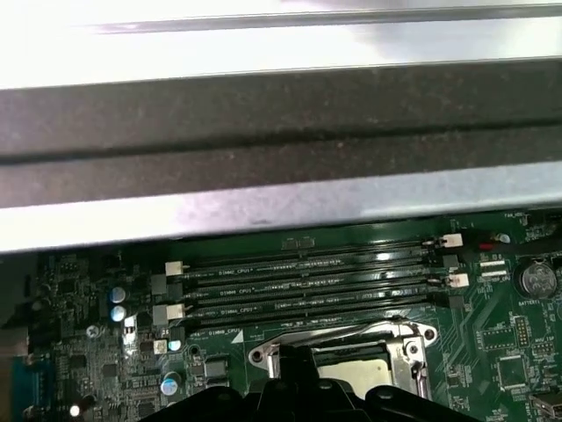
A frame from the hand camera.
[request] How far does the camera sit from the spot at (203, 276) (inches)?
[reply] 7.2 inches
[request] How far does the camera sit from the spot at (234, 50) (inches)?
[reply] 9.0 inches
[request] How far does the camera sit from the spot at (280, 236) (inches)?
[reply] 7.5 inches
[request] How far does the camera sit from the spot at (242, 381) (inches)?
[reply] 7.1 inches
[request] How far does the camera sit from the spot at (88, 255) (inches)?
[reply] 7.1 inches
